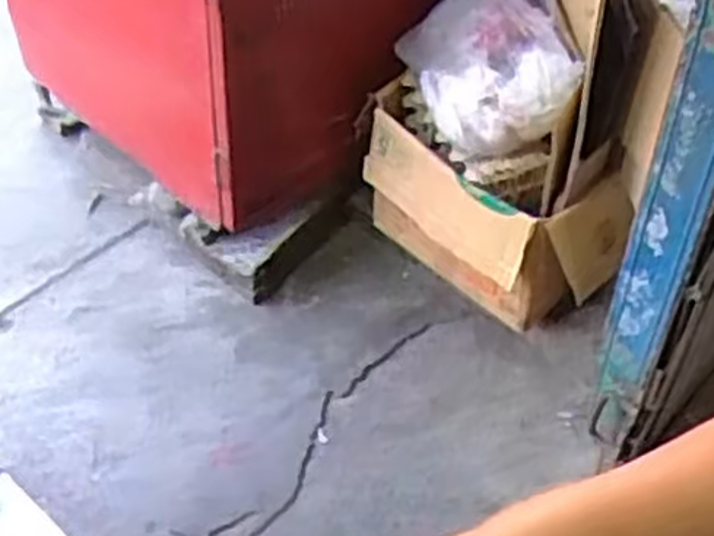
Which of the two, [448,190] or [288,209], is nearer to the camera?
[448,190]

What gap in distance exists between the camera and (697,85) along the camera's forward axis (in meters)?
0.990

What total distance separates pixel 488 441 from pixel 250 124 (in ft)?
2.071

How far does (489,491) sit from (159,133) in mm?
814

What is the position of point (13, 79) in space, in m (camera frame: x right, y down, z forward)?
(-0.673, -0.374, 2.018)

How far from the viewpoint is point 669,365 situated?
1292mm

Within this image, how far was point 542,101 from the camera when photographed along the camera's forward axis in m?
1.378

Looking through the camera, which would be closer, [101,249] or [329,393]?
[329,393]

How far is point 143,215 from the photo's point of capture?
181.3cm

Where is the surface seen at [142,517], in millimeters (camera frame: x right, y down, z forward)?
(-314, 370, 1513)

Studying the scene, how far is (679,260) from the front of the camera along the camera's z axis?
1.155 metres

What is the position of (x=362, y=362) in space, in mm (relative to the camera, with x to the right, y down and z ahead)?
(14, 162, 1695)

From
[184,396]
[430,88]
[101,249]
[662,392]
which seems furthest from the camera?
[101,249]

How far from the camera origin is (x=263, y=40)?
1.429 m

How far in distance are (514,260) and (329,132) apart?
0.402 metres

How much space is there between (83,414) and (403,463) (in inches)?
20.55

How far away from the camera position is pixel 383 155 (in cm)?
155.1

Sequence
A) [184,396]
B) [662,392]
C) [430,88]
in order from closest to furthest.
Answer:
1. [662,392]
2. [430,88]
3. [184,396]

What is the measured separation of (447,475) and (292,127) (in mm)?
607

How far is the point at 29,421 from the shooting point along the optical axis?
5.368 ft

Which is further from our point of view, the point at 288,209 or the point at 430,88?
the point at 288,209

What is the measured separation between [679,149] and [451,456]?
2.328 ft

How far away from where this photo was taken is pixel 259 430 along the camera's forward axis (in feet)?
5.263
